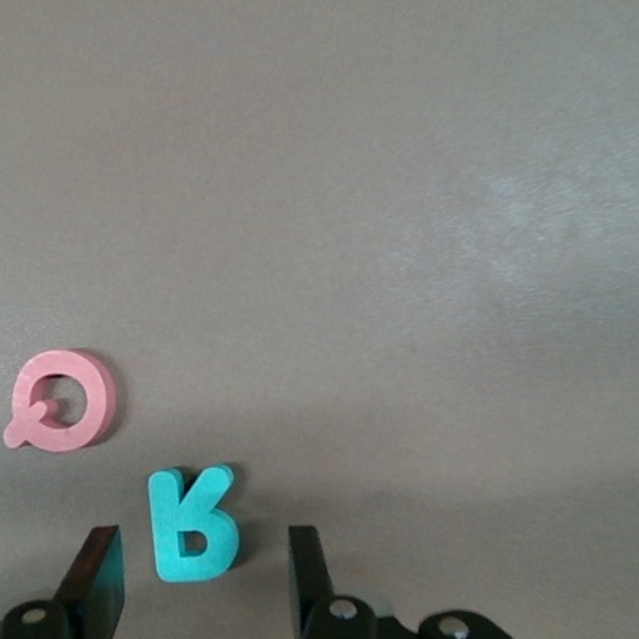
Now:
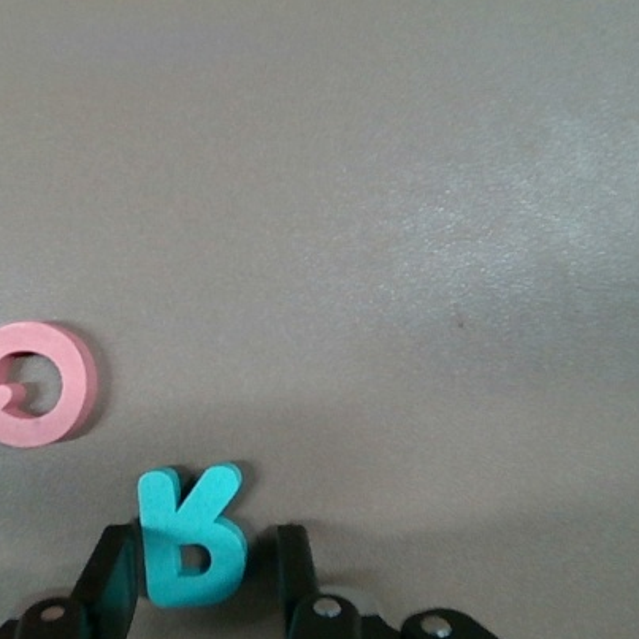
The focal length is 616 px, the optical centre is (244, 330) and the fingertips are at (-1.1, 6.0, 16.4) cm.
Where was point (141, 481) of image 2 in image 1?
[151, 479]
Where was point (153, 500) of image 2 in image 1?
[160, 494]
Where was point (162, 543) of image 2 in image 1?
[167, 529]
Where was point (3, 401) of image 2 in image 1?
[40, 414]
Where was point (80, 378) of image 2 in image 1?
[101, 395]
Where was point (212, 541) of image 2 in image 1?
[208, 529]
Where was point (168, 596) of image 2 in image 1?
[173, 573]
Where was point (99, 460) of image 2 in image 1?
[117, 462]
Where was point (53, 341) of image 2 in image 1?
[79, 366]
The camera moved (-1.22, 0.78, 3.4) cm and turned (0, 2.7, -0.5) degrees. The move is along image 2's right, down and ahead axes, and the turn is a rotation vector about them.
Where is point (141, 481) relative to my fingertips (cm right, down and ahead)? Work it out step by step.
Same point in image 1: (151, 479)
Lens distortion: small
Without the rotation = (151, 479) rotated by (0, -2.7, 0.5) degrees = (120, 479)
Shift in x = 120 - 141 = -21 px
Pixels from centre = 120 - 244 = -124 px
Depth = (focal length × move right - pixels from centre × move ahead) / shift = (616 × (-1.22) - (-124) × 3.4) / (-21) = (-751.52 - (-421.6)) / (-21) = -329.92 / (-21) = 15.7 cm
Right of the camera = (x - centre x) × depth / focal length = (141 - 244) × 15.7 / 616 = -2.6 cm
Down from the camera = (y - centre y) × depth / focal length = (481 - 330) × 15.7 / 616 = 3.8 cm
Offset = (right, down, depth) - fingertips = (-2.6, 3.8, 15.7) - (-1.1, 6.0, 16.4) = (-1.5, -2.2, -0.7) cm
Between the fingers? no
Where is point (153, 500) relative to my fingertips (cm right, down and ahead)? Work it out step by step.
Same point in image 1: (160, 494)
Lens distortion: small
Without the rotation = (160, 494) rotated by (0, -2.7, 0.5) degrees = (129, 494)
Shift in x = 129 - 153 = -24 px
Pixels from centre = 129 - 244 = -115 px
Depth = (focal length × move right - pixels from centre × move ahead) / shift = (616 × (-1.22) - (-115) × 3.4) / (-24) = (-751.52 - (-391)) / (-24) = -360.52 / (-24) = 15.0 cm
Right of the camera = (x - centre x) × depth / focal length = (153 - 244) × 15.0 / 616 = -2.2 cm
Down from the camera = (y - centre y) × depth / focal length = (500 - 330) × 15.0 / 616 = 4.1 cm
Offset = (right, down, depth) - fingertips = (-2.2, 4.1, 15.0) - (-1.1, 6.0, 16.4) = (-1.1, -1.9, -1.4) cm
Between the fingers? no
